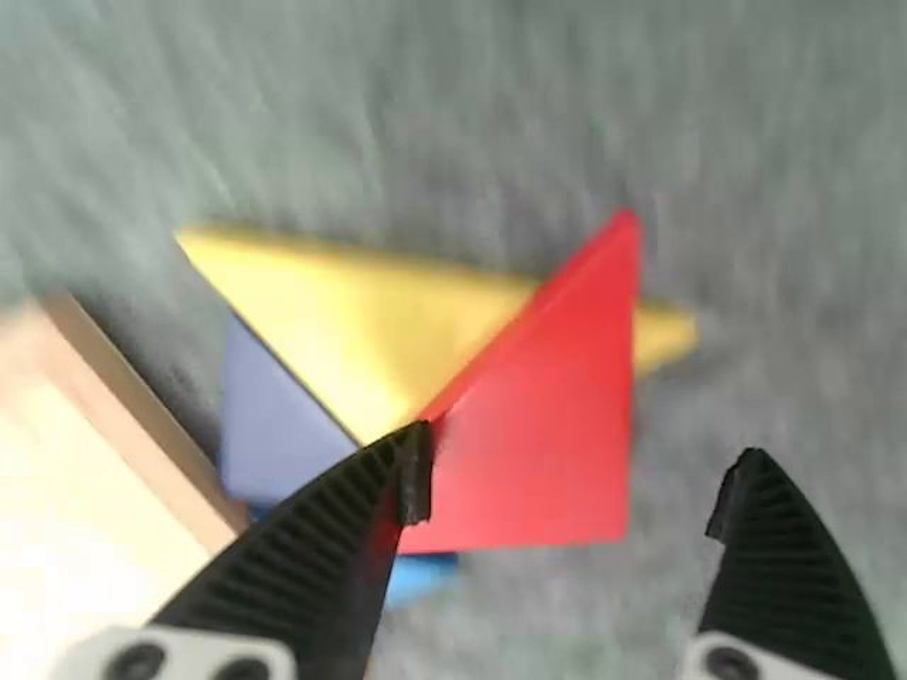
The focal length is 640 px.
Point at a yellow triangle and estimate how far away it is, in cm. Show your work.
Location: (373, 329)
Endpoints: (332, 413), (360, 250)
Size in the image = √((360 − 332)² + (413 − 250)²) = 165 px
True size ≈ 3.6 cm
Depth = focal length × true size / size in the image = 640 × 3.6 / 165 = 14.0 cm
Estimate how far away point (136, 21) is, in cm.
10.7
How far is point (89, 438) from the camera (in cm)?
14.1
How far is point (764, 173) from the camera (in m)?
0.115
